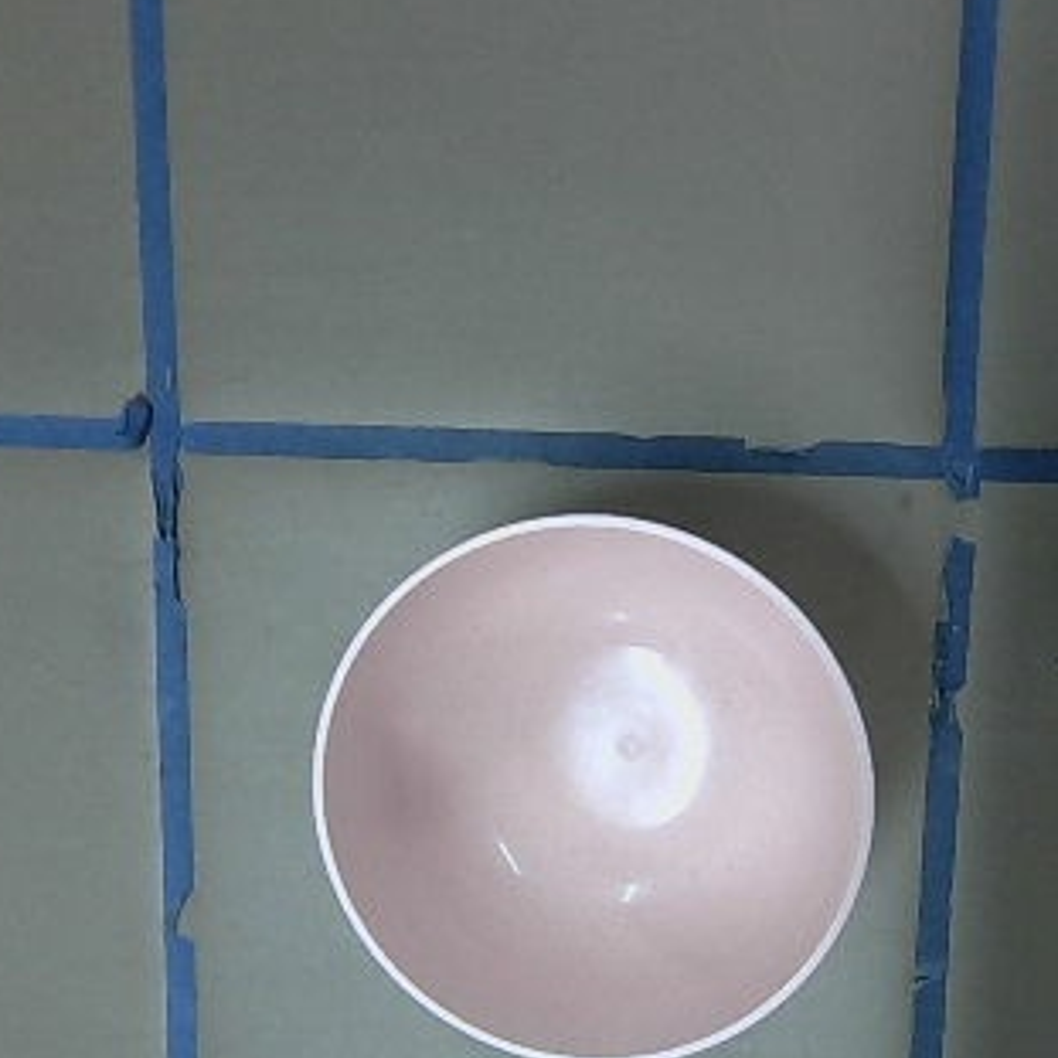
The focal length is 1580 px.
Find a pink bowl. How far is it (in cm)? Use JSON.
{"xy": [593, 756], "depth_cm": 47.4}
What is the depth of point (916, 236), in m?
0.448
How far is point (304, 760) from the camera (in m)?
0.493
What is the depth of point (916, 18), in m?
0.437
